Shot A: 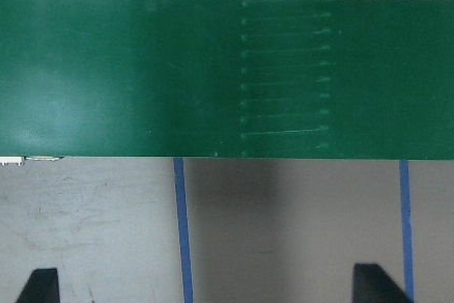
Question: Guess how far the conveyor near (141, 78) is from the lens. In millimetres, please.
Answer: 443 mm.

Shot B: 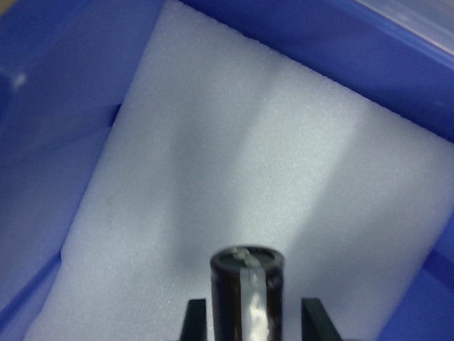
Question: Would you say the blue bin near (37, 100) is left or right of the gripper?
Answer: Left.

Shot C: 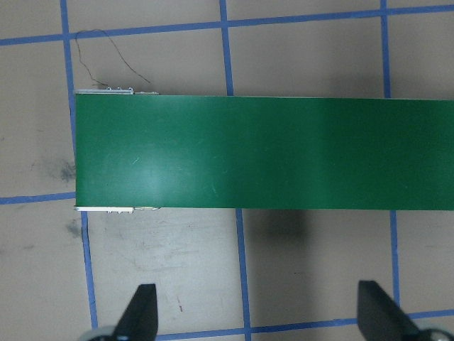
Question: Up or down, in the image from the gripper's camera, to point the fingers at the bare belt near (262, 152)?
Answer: Up.

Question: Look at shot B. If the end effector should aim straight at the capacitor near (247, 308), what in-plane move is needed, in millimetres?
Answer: Left 3 mm; up 8 mm.

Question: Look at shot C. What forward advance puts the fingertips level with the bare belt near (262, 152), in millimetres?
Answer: 291 mm.

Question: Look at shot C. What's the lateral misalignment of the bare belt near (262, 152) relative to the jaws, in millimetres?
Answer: Right 33 mm.

